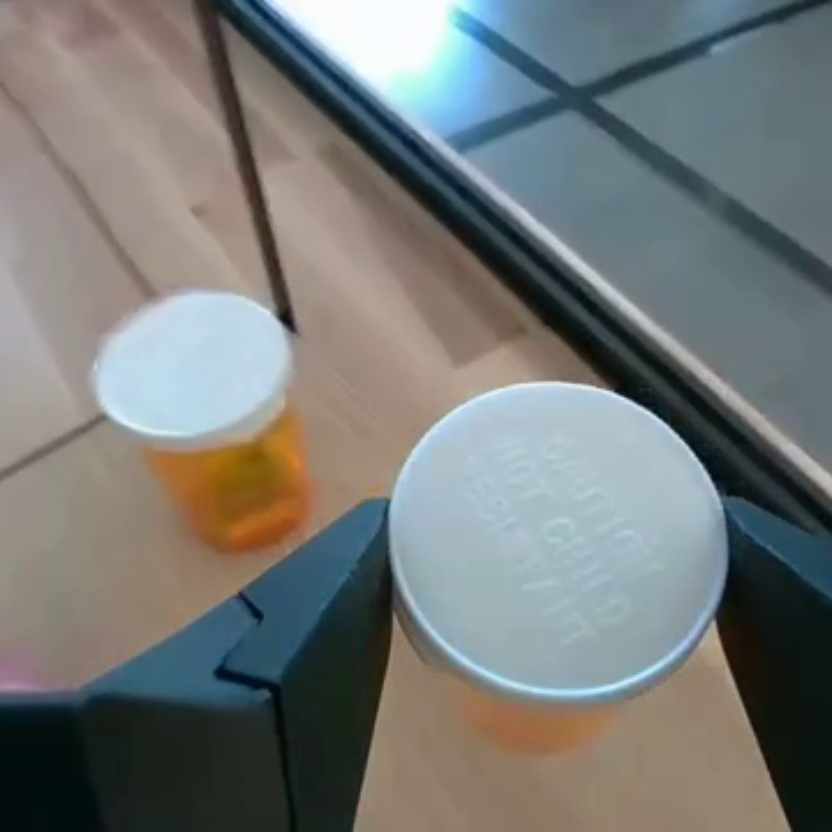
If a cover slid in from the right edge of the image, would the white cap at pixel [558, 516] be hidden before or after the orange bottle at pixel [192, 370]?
before
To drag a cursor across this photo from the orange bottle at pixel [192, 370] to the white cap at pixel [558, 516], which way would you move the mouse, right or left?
right
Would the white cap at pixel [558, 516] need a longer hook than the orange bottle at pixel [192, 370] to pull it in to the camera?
no
